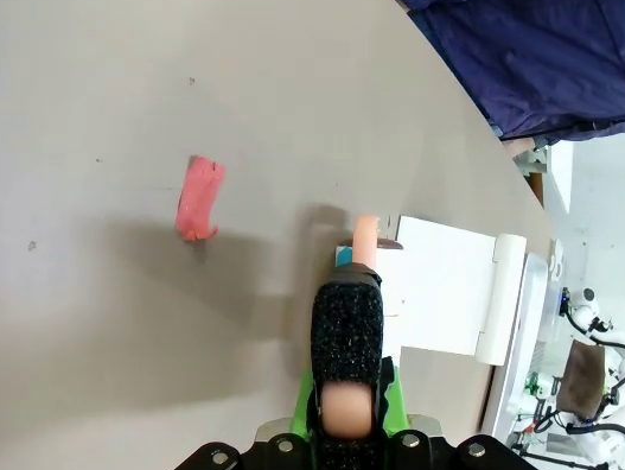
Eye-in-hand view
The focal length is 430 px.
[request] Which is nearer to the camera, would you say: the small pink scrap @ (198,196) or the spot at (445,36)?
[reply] The small pink scrap @ (198,196)
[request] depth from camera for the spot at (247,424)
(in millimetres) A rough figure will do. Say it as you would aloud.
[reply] Two hundred twenty-six millimetres
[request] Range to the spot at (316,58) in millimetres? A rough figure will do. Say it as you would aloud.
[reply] Two hundred forty-one millimetres
